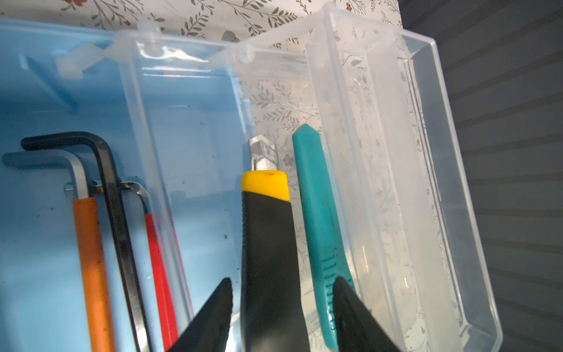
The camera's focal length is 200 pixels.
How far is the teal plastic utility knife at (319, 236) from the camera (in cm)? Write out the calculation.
Physical span ≈ 2.4 cm
Endpoints: (306, 239), (340, 233)
Span in pixels = √((340 - 306)² + (239 - 233)²) = 35 px
Depth = focal length × physical span / span in pixels = 200 × 2.4 / 35 = 13.7 cm
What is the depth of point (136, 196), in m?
0.151
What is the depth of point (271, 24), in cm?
24.0
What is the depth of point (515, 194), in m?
0.355
